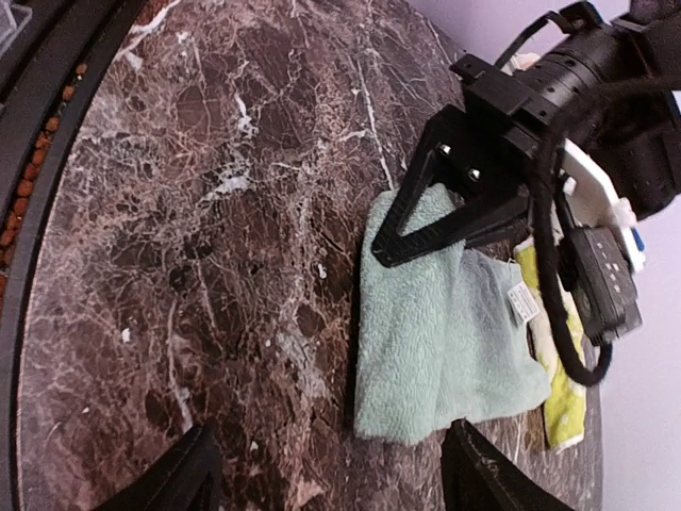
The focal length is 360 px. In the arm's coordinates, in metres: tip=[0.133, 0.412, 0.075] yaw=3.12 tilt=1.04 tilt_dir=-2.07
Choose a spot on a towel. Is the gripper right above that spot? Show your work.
Towel: at (412, 393)
Spot straight below the gripper: (239, 428)
Offset right in the picture ≈ 0.071 m
Offset up in the picture ≈ 0.016 m
Picture right, in the arm's axes = (cos(yaw), sin(yaw)) = (cos(3.12), sin(3.12)) = (-1.000, 0.022)
Picture up, in the arm's axes = (-sin(yaw), cos(yaw)) = (-0.022, -1.000)
Move = offset right · picture right + offset up · picture up = 0.071 · (-1.000, 0.022) + 0.016 · (-0.022, -1.000) = (-0.071, -0.014) m
New position = tip + move = (0.133, 0.412) + (-0.071, -0.014) = (0.062, 0.398) m
Length of the move = √((-0.071)² + (-0.014)²) = 0.072 m
Lined up (within 0.02 m)? 0.072 ≥ 0.02, so no
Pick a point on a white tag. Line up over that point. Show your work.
White tag: at (524, 302)
Spot straight below the gripper: (239, 428)
Offset right in the picture ≈ 0.232 m
Offset up in the picture ≈ 0.087 m
Picture right, in the arm's axes = (cos(yaw), sin(yaw)) = (cos(3.12), sin(3.12)) = (-1.000, 0.022)
Picture up, in the arm's axes = (-sin(yaw), cos(yaw)) = (-0.022, -1.000)
Move = offset right · picture right + offset up · picture up = 0.232 · (-1.000, 0.022) + 0.087 · (-0.022, -1.000) = (-0.234, -0.082) m
New position = tip + move = (0.133, 0.412) + (-0.234, -0.082) = (-0.101, 0.330) m
Length of the move = √((-0.234)² + (-0.082)²) = 0.248 m
Lined up before moving (within 0.02 m)? 0.248 ≥ 0.02, so no
